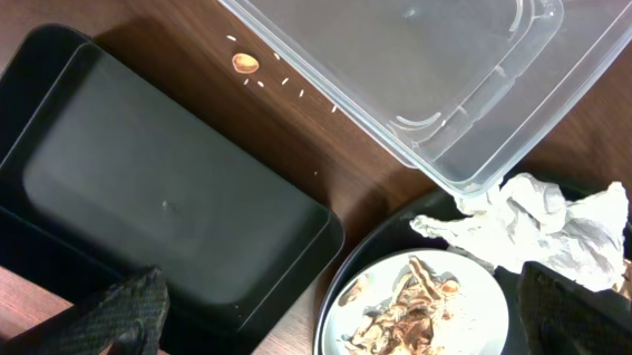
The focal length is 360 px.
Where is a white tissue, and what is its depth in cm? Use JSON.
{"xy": [524, 227], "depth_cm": 31.6}
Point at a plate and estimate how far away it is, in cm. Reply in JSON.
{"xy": [484, 332], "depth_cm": 37.5}
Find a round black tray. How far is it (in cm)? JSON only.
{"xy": [392, 238], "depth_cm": 34.3}
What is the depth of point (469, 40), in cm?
30.7
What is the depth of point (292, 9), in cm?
28.7
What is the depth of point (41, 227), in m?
0.31
